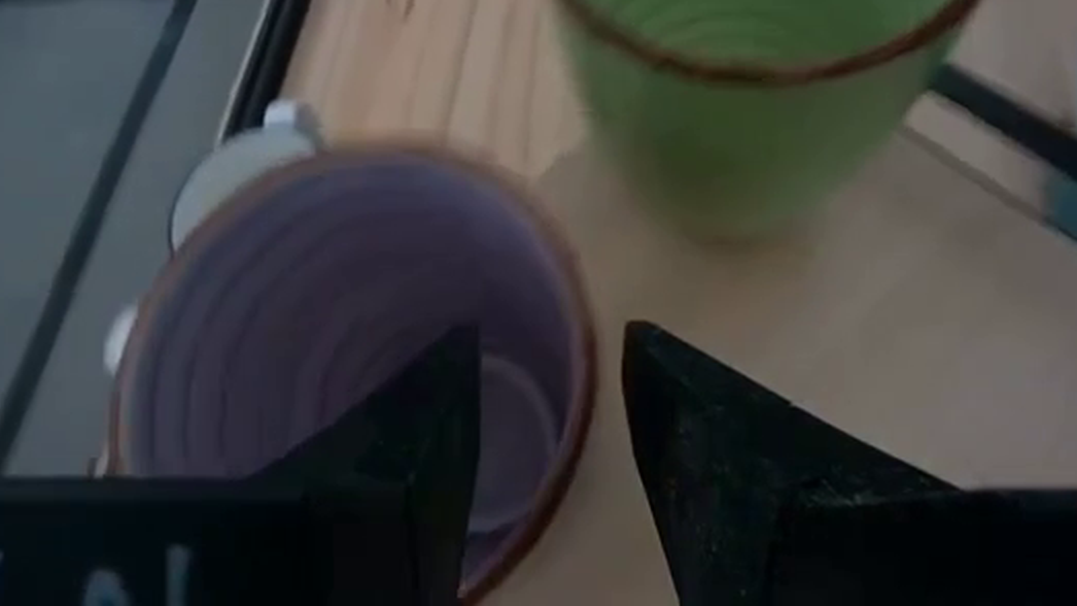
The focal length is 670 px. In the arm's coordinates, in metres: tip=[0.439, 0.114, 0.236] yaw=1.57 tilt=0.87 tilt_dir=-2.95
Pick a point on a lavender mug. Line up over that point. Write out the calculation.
Lavender mug: pixel (334, 359)
Spot straight below the gripper: (615, 462)
Offset right in the image ≈ -0.056 m
Offset up in the image ≈ 0.013 m
Image right, in the arm's axes = (cos(yaw), sin(yaw)) = (cos(1.57), sin(1.57)) = (0.001, 1.000)
Image up, in the arm's axes = (-sin(yaw), cos(yaw)) = (-1.000, 0.001)
Move = offset right × image right + offset up × image up = -0.056 × (0.001, 1.000) + 0.013 × (-1.000, 0.001) = (-0.013, -0.056) m
Goal = tip + move = (0.439, 0.114) + (-0.013, -0.056) = (0.426, 0.058) m
Length of the move = √((-0.013)² + (-0.056)²) = 0.057 m
Lined up to begin with (within 0.02 m)? 0.057 ≥ 0.02, so no
